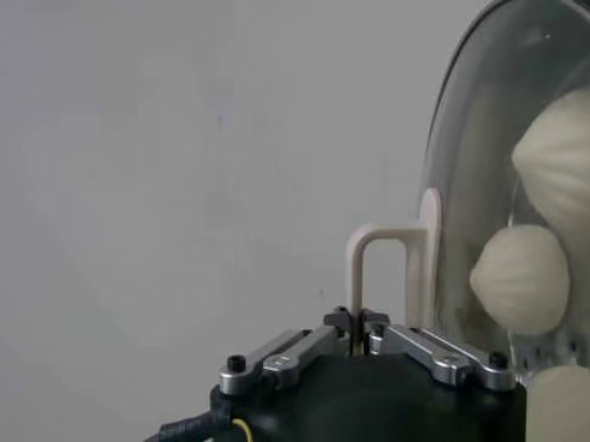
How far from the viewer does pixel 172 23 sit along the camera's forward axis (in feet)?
1.732

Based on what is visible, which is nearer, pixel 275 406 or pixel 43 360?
pixel 275 406

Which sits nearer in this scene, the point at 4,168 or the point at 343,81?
the point at 343,81

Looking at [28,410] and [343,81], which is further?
[28,410]

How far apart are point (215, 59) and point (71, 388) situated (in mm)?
495

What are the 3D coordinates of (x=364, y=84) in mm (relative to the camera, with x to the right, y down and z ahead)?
(92, -177, 509)

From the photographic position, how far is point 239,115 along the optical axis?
20.79 inches

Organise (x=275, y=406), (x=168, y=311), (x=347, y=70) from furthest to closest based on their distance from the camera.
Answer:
(x=168, y=311)
(x=347, y=70)
(x=275, y=406)

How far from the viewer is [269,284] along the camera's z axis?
1.774 feet

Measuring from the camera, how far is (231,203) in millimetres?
537

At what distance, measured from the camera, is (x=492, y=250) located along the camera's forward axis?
26.4cm

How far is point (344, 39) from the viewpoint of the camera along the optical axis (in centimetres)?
50.8

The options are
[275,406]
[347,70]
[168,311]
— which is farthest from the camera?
[168,311]

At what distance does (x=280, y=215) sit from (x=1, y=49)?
0.417 meters

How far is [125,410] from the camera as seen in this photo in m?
0.574

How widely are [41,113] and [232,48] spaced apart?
26.6cm

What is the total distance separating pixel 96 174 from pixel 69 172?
37 mm

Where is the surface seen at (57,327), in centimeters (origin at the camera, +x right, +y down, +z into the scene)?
(-32.6, 14.7, 57.4)

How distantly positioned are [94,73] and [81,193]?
0.158 meters

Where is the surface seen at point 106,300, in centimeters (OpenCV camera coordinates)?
(-25.5, 10.9, 56.3)

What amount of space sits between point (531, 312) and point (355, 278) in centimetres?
11.9

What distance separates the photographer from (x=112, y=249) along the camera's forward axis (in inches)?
21.92

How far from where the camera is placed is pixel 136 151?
1.784ft
